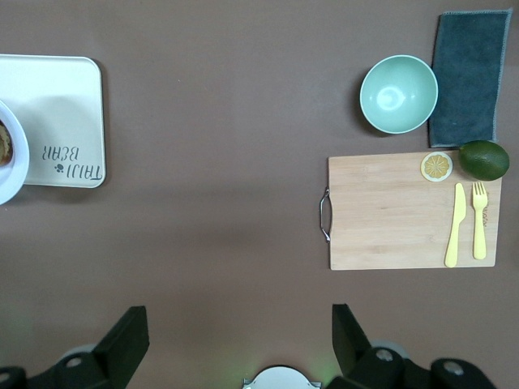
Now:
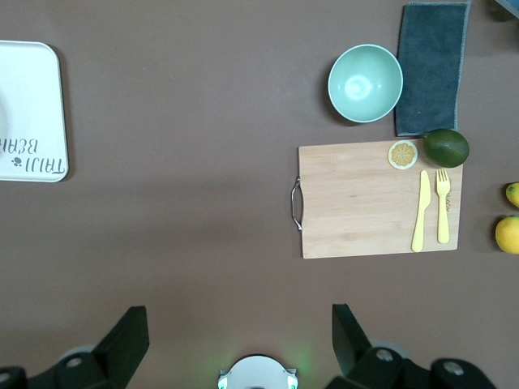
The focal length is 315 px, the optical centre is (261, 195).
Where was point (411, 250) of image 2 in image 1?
[444, 265]
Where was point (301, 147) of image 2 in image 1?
[331, 158]
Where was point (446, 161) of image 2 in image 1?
[483, 174]
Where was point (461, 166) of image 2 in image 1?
[500, 179]
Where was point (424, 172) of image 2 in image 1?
[459, 184]
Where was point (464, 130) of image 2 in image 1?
[503, 142]
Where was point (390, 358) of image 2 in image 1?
on the gripper
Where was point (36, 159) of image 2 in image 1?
[77, 165]
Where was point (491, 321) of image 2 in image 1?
out of view
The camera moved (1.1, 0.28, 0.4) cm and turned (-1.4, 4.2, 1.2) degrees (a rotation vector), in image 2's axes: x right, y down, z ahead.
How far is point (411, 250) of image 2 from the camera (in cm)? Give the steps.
Match in image 1: (444, 265)
Lens distortion: small
Corrected for the turn = (444, 265) rotated by (1.4, -4.2, -1.2) degrees = (415, 251)
Shift in x = 415 - 411 = 4 px, too small to triangulate
Depth by eye ≈ 66.1 cm
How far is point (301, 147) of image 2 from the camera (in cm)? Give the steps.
Match in image 1: (331, 158)
Lens distortion: small
Corrected for the turn = (331, 158) rotated by (1.4, -4.2, -1.2) degrees = (306, 150)
Shift in x = 306 - 301 = 5 px, too small to triangulate
Depth by eye ≈ 62.1 cm
